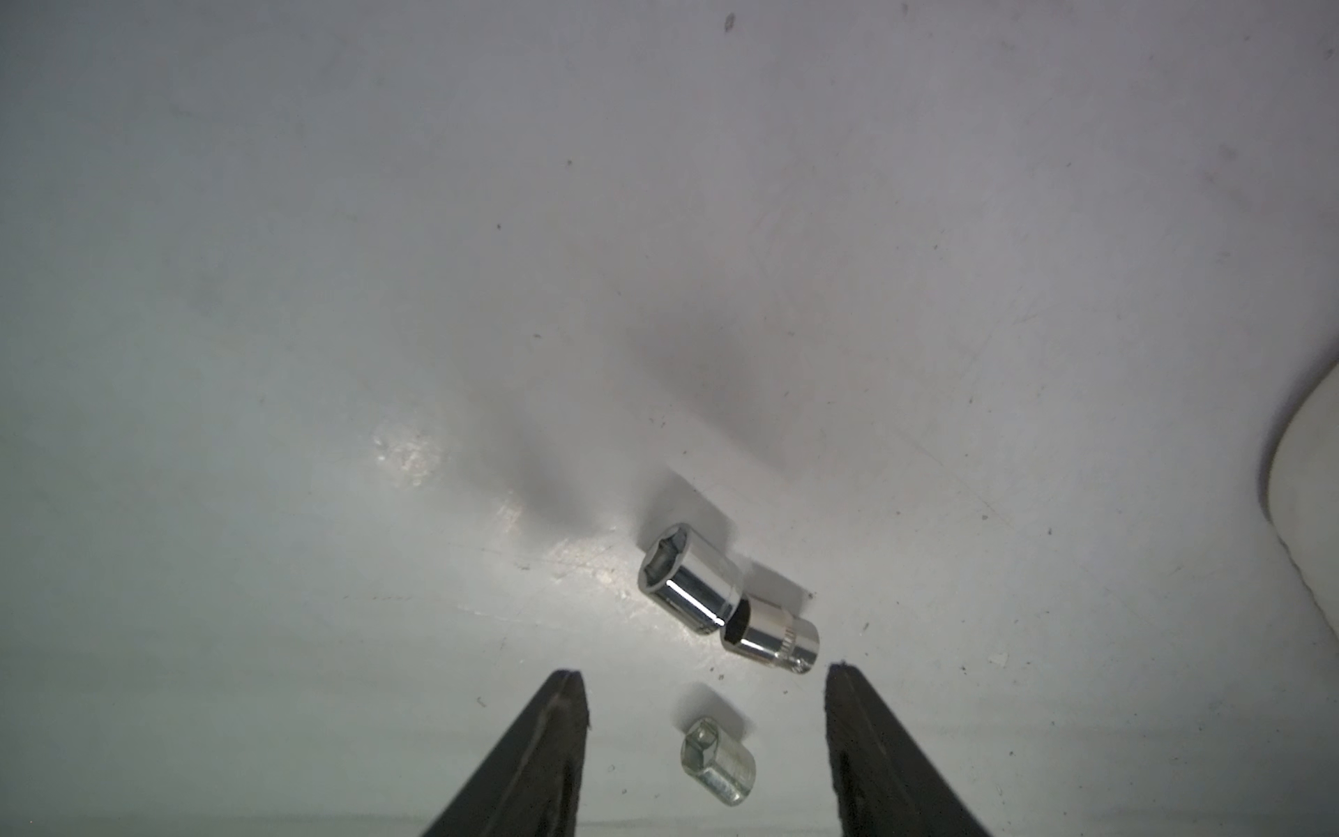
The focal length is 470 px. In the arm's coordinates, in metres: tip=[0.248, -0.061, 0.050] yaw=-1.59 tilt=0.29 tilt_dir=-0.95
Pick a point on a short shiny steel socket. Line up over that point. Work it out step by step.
Short shiny steel socket: at (690, 577)
Spot straight below the gripper: (664, 606)
Gap right in the picture ≈ 0.008 m
Gap up in the picture ≈ 0.006 m
Picture right, in the arm's axes = (cos(yaw), sin(yaw)) = (cos(-1.59), sin(-1.59)) = (-0.019, -1.000)
Picture up, in the arm's axes = (-sin(yaw), cos(yaw)) = (1.000, -0.019)
Move = gap right × picture right + gap up × picture up = 0.008 × (-0.019, -1.000) + 0.006 × (1.000, -0.019) = (0.006, -0.008) m
Target = tip + move = (0.248, -0.061) + (0.006, -0.008) = (0.254, -0.069) m
Distance to move = √(0.006² + (-0.008)²) = 0.010 m
Lined up already (within 0.02 m)? 0.010 < 0.02, so yes
